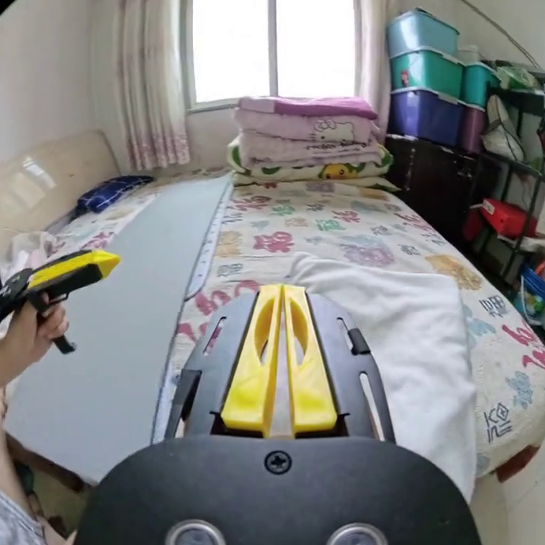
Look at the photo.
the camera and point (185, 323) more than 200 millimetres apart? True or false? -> True.
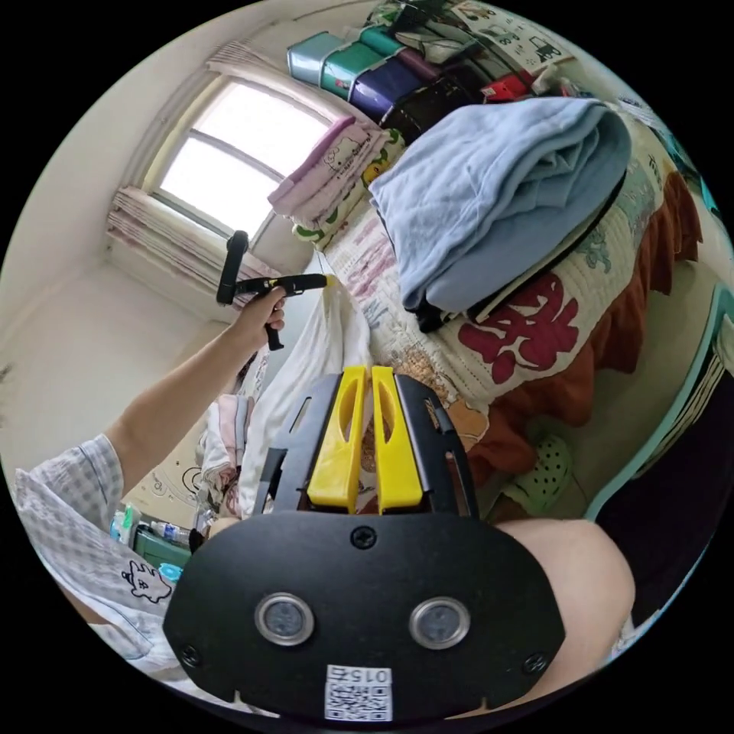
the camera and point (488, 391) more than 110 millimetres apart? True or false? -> True.
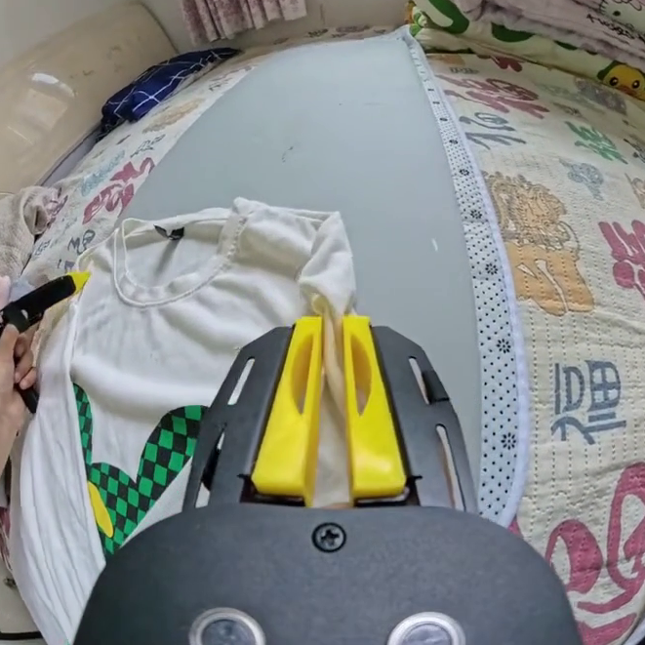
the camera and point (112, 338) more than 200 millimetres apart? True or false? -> True.
